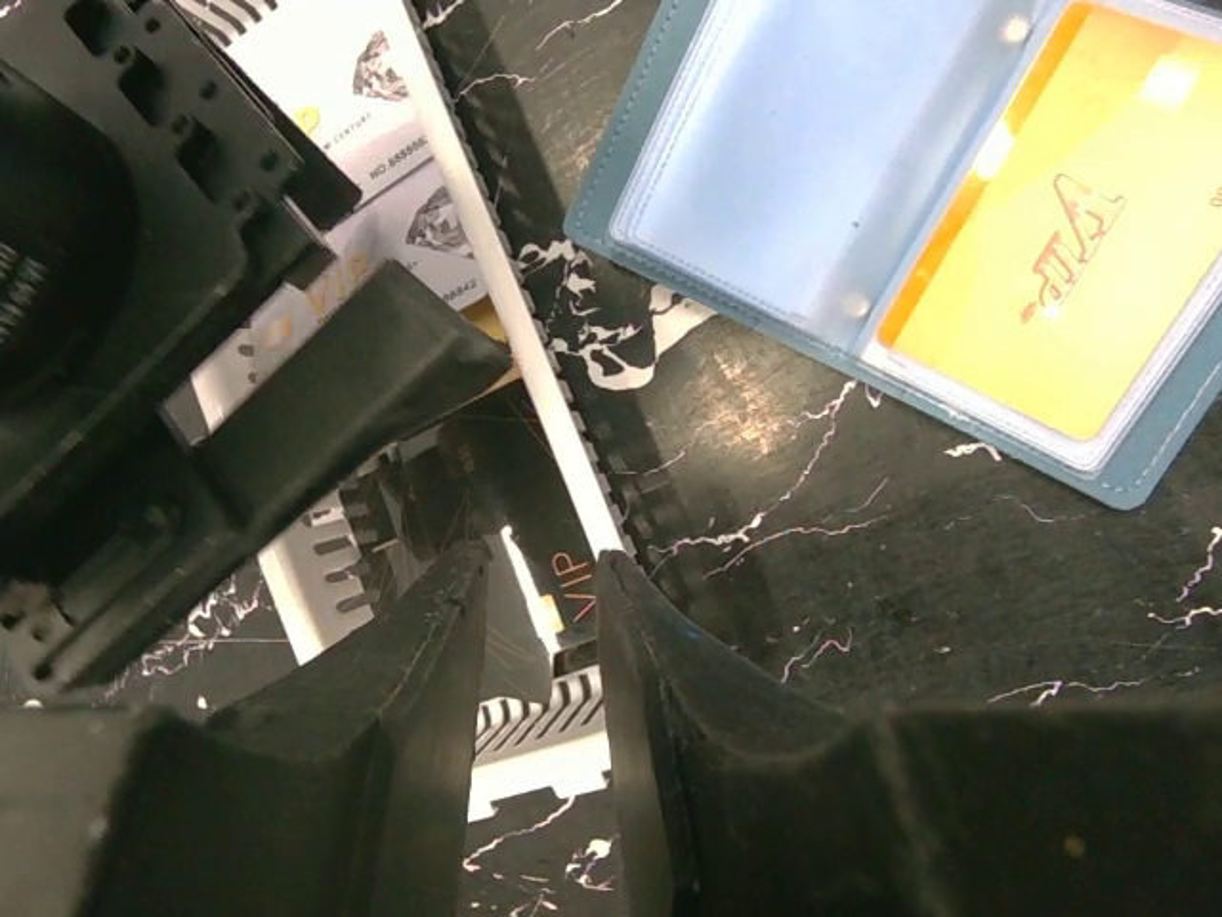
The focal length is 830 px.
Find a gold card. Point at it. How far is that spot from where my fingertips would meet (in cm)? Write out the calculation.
Where the fingertips would meet: pixel (536, 565), depth ≈ 14.9 cm
Gold card: pixel (1152, 125), depth ≈ 17.9 cm
Forward = object depth − fingertip depth = 17.9 − 14.9 = 3.0 cm
Right of the fingertips ≈ 13.5 cm
Down from the fingertips ≈ -9.3 cm
Total distance = √(forward² + right² + down²) = √(3.0² + 13.5² + (-9.3)²) = 16.7 cm
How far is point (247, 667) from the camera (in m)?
0.306
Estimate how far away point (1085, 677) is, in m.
0.202
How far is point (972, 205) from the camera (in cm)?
19.4
